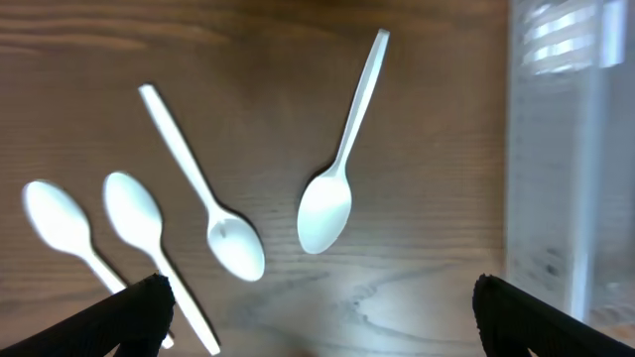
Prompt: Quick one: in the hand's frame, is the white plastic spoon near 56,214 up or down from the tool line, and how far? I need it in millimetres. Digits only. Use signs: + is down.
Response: 63

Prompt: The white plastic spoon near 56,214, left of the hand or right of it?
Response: left

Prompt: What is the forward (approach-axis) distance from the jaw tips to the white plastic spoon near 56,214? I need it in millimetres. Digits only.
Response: 141

